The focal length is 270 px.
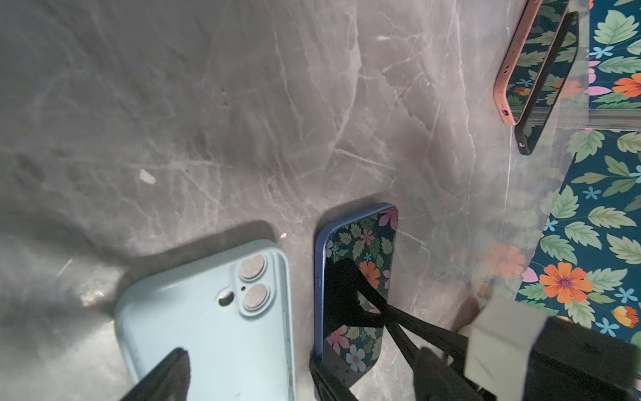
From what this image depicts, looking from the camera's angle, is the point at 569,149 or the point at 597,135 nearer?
the point at 569,149

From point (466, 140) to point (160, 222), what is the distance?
269 millimetres

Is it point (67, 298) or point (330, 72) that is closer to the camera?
point (67, 298)

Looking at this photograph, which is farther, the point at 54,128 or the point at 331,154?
the point at 331,154

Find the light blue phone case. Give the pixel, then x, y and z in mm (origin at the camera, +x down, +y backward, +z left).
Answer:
(219,342), at (69, -131, 53)

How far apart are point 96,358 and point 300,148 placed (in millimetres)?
120

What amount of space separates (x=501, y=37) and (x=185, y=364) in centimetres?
33.3

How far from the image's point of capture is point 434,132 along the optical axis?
0.221m

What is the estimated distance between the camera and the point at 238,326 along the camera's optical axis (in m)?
0.136

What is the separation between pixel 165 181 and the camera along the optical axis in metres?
0.099

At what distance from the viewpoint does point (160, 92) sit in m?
0.092

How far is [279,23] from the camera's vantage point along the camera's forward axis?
116 mm

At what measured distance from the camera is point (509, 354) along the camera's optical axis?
0.108 meters

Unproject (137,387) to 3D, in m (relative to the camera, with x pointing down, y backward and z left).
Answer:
(0.044, -0.062, 0.046)

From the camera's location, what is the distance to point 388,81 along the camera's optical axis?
170 mm

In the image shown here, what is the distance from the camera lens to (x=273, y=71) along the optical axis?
0.388 ft

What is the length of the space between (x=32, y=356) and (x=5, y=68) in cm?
8.6

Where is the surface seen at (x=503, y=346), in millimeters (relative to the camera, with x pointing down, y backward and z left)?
(56, -109, -74)
